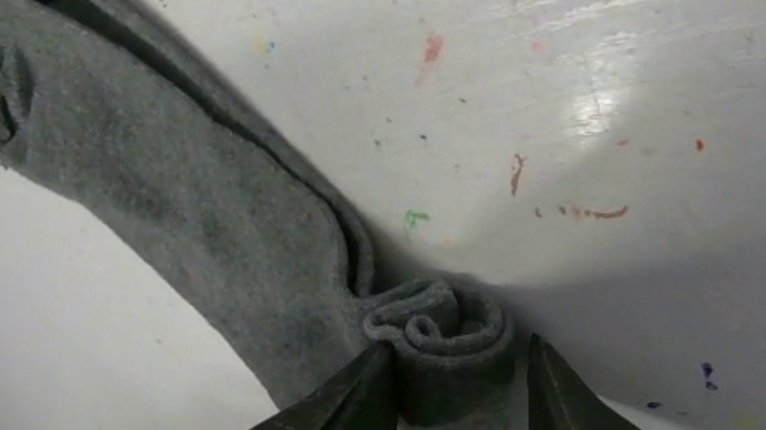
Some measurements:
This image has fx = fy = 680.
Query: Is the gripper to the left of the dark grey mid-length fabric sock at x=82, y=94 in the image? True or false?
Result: false
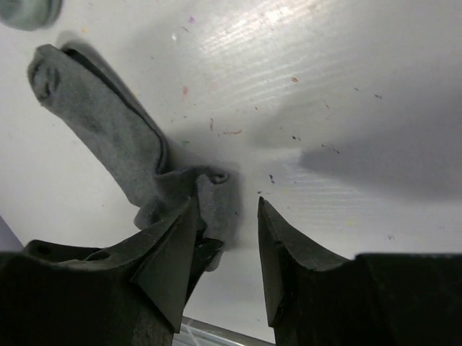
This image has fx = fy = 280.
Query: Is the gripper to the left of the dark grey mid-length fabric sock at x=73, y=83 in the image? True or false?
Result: false
